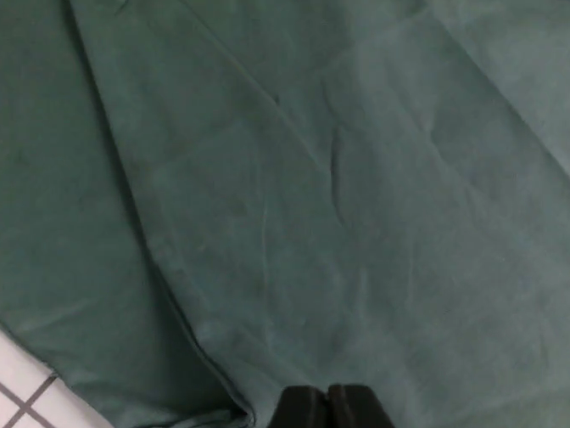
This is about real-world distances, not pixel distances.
From point (7, 94), how far is point (549, 265)?
Answer:
The real-world distance between point (7, 94) and point (549, 265) is approximately 25 cm.
Guess how far point (549, 265) is from the lens.
Answer:
The distance between the lens and point (549, 265) is 35 cm.
What distance separates point (411, 285) from the camera?
Answer:
From the lens, point (411, 285) is about 33 cm away.
Is point (7, 94) in excess of 60 cm from the lens? Answer yes or no.
Answer:
no
From this vantage point, how far off is point (207, 294)?
Answer:
Point (207, 294) sits 31 cm from the camera.
how far away is point (207, 294) from point (450, 280)
Answer:
As the crow flies, point (450, 280) to point (207, 294) is 11 cm.
What distance separates point (450, 280) from the camera?
Answer:
The range from the camera to point (450, 280) is 33 cm.
how far apart point (411, 285) and point (482, 382)
Answer:
Going straight from point (411, 285) to point (482, 382) covers 5 cm.
